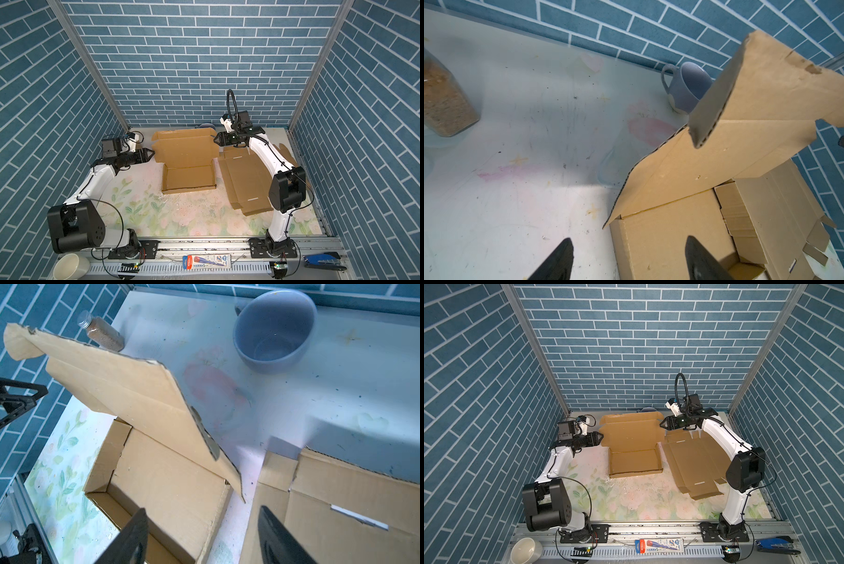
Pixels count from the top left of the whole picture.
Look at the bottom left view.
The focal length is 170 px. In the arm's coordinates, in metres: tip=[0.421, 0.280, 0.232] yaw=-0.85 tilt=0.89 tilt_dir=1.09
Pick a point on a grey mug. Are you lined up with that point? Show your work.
Grey mug: pixel (273, 332)
Going straight down, the gripper lands at: (253, 494)
Offset right in the image ≈ 0.068 m
Offset up in the image ≈ 0.262 m
Image right, in the arm's axes = (cos(yaw), sin(yaw)) = (cos(-0.85), sin(-0.85)) = (0.660, -0.751)
Image up, in the arm's axes = (-sin(yaw), cos(yaw)) = (0.751, 0.660)
Move = offset right × image right + offset up × image up = 0.068 × (0.660, -0.751) + 0.262 × (0.751, 0.660) = (0.242, 0.122) m
New position = tip + move = (0.421, 0.280) + (0.242, 0.122) = (0.663, 0.402) m
Length of the move = √(0.242² + 0.122²) = 0.271 m
Lined up (within 0.02 m)? 0.271 ≥ 0.02, so no
